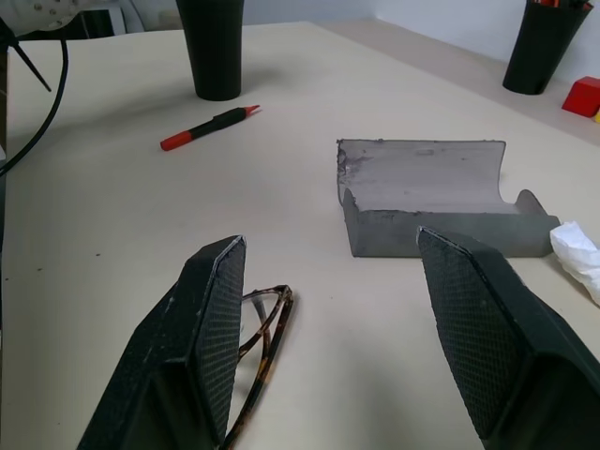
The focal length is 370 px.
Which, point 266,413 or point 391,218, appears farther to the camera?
point 391,218

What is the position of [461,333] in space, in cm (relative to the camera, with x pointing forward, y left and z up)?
(7.8, -3.4, -2.3)

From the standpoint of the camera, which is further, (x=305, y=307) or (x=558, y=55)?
(x=558, y=55)

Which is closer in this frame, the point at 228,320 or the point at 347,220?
the point at 228,320

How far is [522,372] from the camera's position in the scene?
0.059 metres

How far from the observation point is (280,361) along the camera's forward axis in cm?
20.7

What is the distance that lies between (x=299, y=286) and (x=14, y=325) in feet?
0.570

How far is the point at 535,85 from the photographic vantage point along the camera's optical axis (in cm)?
55.8

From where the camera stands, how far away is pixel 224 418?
2.93 inches

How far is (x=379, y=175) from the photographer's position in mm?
334

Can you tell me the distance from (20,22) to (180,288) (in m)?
0.348

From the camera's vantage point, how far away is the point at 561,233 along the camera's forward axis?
246 mm

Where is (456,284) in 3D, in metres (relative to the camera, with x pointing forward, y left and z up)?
(0.080, -0.034, -0.013)

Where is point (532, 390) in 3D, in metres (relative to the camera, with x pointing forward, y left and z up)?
(0.060, -0.038, -0.027)

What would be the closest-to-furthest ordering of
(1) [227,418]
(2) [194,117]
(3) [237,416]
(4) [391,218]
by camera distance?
(1) [227,418] < (3) [237,416] < (4) [391,218] < (2) [194,117]

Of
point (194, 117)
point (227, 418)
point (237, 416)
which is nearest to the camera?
point (227, 418)

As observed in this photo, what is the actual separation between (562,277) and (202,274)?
11.20 inches

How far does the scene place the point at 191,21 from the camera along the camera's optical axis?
15.86 inches

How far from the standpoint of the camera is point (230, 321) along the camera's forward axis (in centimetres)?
8.1

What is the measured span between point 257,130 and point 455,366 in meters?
0.372

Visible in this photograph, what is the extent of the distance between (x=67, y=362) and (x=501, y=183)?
38.1cm

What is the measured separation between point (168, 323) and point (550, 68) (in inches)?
26.34

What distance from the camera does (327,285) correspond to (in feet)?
0.821
